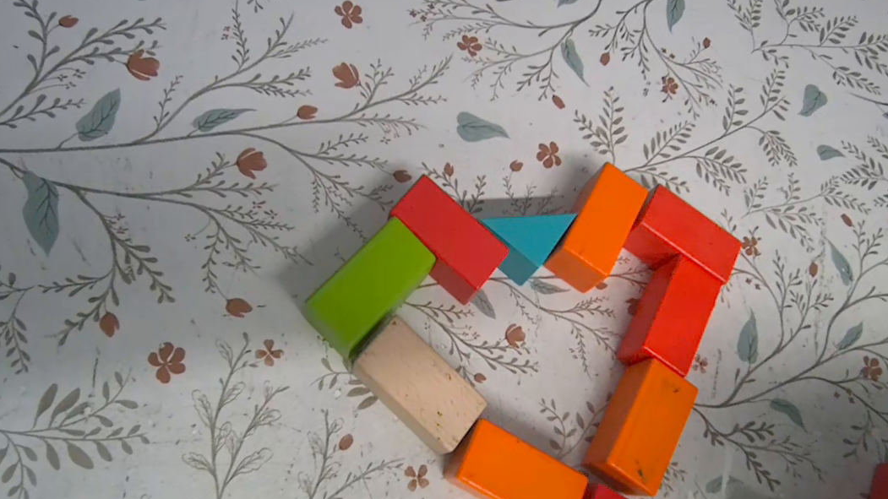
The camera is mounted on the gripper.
- If you measured the orange brick seen at column 651, row 406 with a tape, what would you get along its longest side?
- The longest side of the orange brick seen at column 651, row 406 is approximately 2.5 in.
- In this picture, how far from the camera is the orange brick seen at column 651, row 406?
- The z-distance from the camera to the orange brick seen at column 651, row 406 is 11.3 in.
